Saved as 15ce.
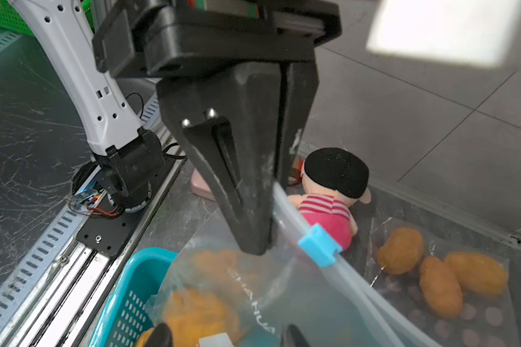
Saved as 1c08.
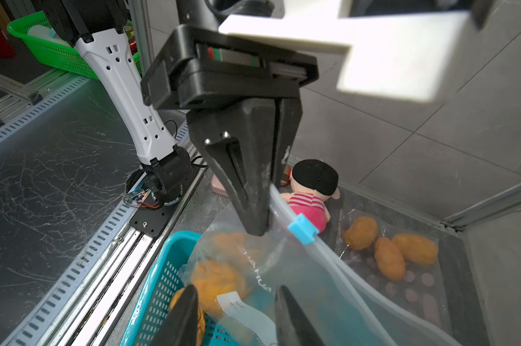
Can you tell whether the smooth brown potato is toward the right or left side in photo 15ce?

right

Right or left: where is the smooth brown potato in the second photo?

right

